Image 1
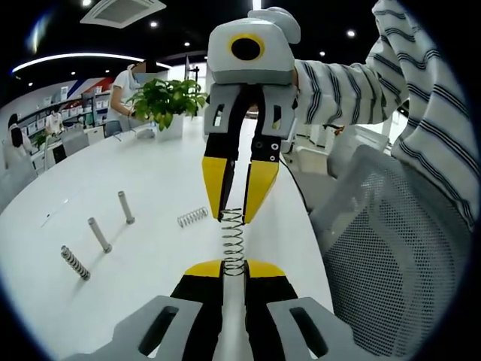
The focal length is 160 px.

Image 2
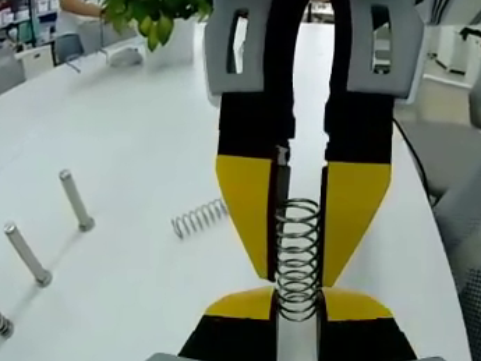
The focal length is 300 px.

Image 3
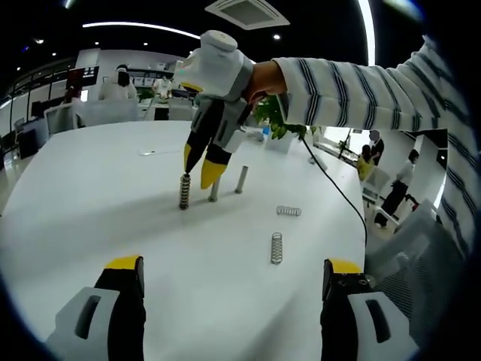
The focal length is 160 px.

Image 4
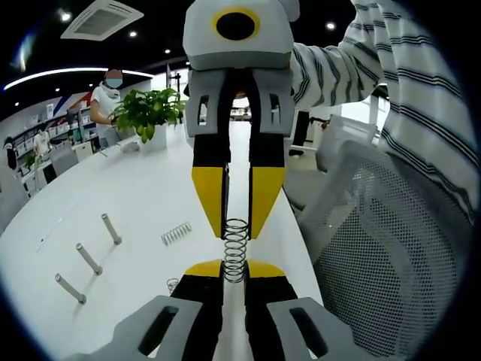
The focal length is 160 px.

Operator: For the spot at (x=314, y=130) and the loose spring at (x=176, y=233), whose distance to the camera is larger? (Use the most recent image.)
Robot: the spot at (x=314, y=130)
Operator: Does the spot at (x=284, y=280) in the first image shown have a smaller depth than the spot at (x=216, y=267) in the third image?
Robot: yes
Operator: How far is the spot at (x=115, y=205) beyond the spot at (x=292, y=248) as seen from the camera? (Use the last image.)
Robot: 83 millimeters
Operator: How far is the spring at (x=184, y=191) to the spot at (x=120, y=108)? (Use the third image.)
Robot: 1117 millimeters
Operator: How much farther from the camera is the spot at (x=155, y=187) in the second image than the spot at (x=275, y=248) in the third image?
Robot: 82 millimeters
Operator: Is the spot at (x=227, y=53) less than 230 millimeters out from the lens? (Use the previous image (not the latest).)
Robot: yes
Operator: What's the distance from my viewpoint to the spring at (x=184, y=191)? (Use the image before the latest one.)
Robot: 230 millimeters
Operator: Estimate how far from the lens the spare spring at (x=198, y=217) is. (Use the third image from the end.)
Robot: 249 millimeters
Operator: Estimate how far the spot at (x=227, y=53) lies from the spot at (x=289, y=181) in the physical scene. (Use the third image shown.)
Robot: 412 millimeters
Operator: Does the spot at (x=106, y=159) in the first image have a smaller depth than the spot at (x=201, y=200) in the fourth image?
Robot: no
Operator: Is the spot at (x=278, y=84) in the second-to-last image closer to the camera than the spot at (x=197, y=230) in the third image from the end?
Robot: yes
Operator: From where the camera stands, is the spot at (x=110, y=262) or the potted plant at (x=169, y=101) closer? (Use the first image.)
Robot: the spot at (x=110, y=262)
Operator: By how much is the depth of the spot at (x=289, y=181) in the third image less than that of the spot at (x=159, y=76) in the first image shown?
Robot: 3961 millimeters
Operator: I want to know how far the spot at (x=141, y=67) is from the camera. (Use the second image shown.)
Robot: 774 millimeters
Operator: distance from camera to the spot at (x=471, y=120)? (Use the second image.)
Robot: 972 millimeters
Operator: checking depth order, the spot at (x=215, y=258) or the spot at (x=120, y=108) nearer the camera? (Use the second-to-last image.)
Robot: the spot at (x=215, y=258)
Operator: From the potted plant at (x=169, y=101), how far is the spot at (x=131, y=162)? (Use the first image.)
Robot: 334 millimeters
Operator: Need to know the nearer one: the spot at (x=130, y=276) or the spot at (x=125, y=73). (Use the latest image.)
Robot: the spot at (x=130, y=276)
